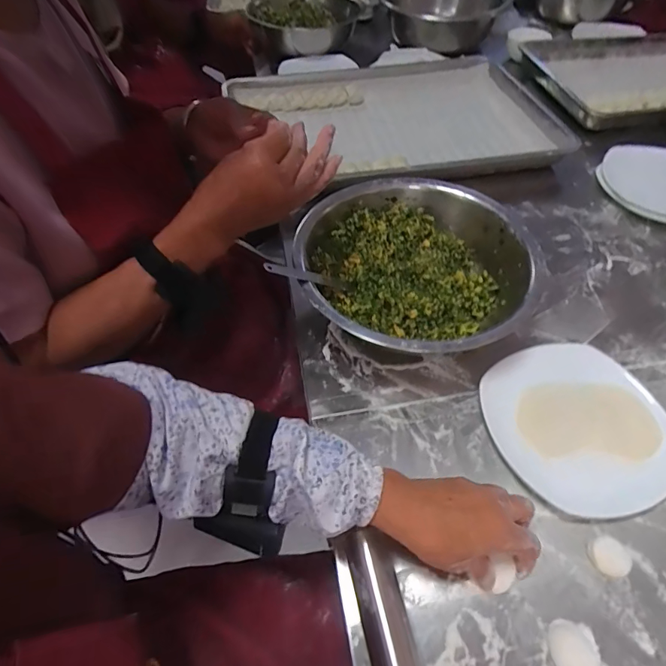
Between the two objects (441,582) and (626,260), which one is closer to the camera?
(441,582)

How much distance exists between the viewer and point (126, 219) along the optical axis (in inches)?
15.11

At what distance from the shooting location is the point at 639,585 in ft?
1.167

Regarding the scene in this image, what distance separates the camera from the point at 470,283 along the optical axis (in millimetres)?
540

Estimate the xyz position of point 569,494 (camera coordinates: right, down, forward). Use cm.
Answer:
(22.4, 15.3, 39.9)

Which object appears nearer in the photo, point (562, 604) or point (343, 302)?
point (562, 604)

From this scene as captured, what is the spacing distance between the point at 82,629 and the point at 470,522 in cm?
25.1

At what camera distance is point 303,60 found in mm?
1019

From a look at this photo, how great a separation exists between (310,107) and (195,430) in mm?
805

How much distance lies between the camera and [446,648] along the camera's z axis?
1.101 ft

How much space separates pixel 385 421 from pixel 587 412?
20.7 centimetres

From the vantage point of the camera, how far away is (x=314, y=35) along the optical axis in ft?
3.151

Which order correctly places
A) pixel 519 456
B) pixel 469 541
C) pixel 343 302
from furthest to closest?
pixel 343 302, pixel 519 456, pixel 469 541

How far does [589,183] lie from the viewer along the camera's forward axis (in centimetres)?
72.6

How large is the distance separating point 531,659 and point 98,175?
20.98 inches

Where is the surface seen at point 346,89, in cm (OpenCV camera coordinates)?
(2.7, -49.9, 86.4)

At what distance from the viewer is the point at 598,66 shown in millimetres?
962

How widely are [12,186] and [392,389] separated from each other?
1.278ft

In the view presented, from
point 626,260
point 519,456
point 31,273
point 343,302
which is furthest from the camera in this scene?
point 626,260

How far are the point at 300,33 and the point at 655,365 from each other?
3.122 ft

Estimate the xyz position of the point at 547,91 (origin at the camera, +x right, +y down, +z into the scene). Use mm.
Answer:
(463, -521, 911)

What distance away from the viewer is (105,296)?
1.191 feet

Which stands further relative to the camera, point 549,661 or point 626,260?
point 626,260
